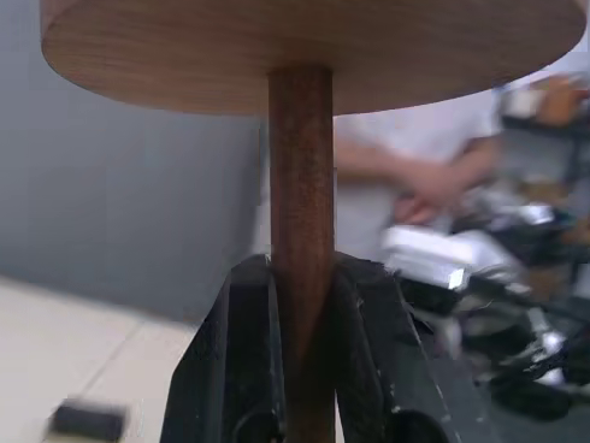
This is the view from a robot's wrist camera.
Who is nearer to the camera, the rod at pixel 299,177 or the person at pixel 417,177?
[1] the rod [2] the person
[1]

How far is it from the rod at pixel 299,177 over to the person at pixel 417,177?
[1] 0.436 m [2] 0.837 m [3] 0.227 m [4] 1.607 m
[2]

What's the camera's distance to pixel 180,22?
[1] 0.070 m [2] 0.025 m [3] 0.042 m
[1]

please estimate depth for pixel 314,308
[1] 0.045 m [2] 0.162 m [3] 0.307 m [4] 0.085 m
[4]

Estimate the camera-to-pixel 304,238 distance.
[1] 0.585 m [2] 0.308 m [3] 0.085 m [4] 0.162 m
[3]

